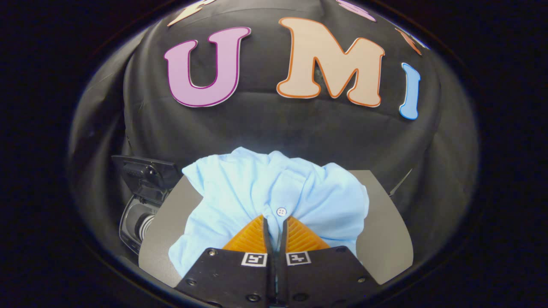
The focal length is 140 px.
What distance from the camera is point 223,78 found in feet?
0.95

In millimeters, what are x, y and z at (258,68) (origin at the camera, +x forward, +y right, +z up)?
(272, -46, 256)

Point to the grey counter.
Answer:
(385, 240)

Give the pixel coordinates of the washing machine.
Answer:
[139, 200]

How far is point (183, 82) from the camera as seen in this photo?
0.942 feet

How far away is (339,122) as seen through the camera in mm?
370

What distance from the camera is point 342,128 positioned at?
38.0 centimetres

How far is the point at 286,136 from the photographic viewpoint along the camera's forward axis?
1.341 ft

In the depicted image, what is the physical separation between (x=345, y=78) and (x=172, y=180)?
0.51m

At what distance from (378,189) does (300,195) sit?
162 millimetres

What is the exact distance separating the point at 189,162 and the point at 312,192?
20.42 inches

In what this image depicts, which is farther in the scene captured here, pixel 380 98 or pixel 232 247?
pixel 380 98

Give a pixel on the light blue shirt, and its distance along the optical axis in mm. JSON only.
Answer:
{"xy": [274, 193], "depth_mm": 146}

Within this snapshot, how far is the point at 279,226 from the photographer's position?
0.391 feet

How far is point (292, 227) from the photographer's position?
0.361ft

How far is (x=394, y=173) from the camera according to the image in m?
0.51

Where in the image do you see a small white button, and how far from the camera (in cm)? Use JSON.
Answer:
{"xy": [281, 211], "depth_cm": 13.1}

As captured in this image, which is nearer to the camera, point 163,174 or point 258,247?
point 258,247

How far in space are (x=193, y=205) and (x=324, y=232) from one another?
0.16 metres

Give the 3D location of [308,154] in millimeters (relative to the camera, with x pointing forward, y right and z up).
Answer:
(447, 101, 20)

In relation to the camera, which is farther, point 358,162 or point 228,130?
point 358,162
